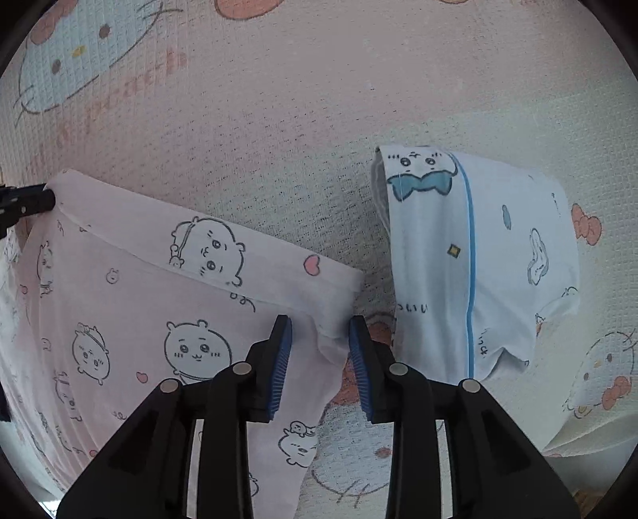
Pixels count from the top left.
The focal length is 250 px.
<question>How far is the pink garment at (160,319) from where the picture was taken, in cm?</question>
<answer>13.8 centimetres</answer>
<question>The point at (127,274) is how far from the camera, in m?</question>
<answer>0.141 metres</answer>
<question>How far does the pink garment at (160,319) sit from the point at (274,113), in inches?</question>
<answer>6.6 inches</answer>
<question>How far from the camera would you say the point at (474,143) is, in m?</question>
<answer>0.174 metres</answer>
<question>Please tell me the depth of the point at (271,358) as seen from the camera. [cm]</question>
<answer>9.6 centimetres</answer>
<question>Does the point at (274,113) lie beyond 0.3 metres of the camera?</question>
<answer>no</answer>
